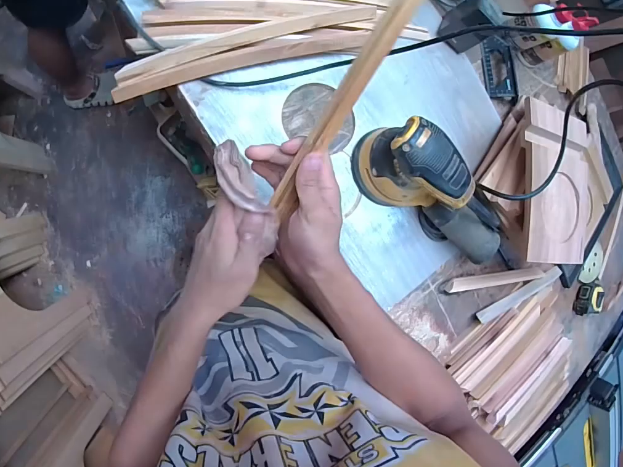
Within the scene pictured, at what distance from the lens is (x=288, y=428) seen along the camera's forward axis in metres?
0.301

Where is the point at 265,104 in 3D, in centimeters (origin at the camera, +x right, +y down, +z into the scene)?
(-6.4, -18.3, 51.5)

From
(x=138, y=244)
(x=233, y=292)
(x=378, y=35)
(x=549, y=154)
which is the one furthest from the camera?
(x=138, y=244)

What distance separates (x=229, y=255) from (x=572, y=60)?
37.04 inches

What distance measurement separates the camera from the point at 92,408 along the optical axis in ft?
3.619

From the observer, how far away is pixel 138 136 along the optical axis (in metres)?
1.208

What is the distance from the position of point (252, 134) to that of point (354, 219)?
19.2cm

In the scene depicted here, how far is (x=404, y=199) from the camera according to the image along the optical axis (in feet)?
1.745

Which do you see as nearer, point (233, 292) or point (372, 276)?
point (233, 292)

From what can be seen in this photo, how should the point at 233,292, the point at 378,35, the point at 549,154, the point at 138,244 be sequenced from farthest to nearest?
the point at 138,244
the point at 549,154
the point at 233,292
the point at 378,35

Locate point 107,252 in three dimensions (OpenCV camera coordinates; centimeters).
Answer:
(-69.7, 6.6, 117.3)

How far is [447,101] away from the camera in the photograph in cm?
60.8

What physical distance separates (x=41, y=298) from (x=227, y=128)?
3.543 feet

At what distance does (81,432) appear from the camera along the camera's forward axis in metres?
0.996

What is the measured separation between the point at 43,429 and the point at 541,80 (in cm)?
170.5

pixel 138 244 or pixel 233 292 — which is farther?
pixel 138 244

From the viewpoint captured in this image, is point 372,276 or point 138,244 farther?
point 138,244

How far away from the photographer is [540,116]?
19.49 inches

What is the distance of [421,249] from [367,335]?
0.259 meters

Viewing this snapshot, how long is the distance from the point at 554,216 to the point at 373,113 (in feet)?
1.111

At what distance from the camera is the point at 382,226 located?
22.60 inches

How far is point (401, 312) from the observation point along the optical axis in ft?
1.938

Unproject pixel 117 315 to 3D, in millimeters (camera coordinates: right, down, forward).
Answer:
(-674, 285, 1182)
